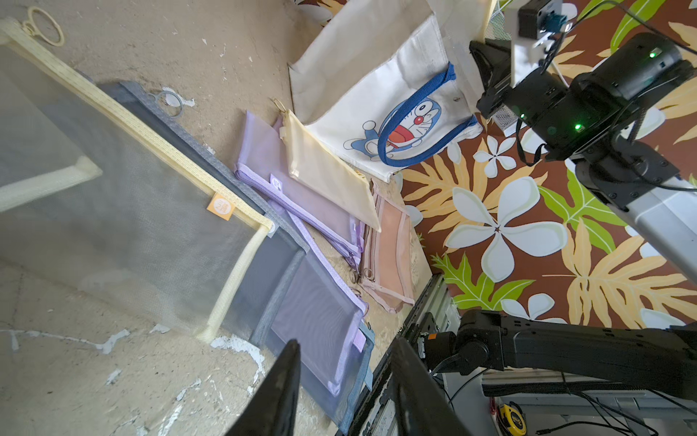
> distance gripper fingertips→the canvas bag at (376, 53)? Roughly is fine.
about 37 centimeters
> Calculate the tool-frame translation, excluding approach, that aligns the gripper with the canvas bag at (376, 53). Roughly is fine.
4 centimeters right, then 12 centimeters up
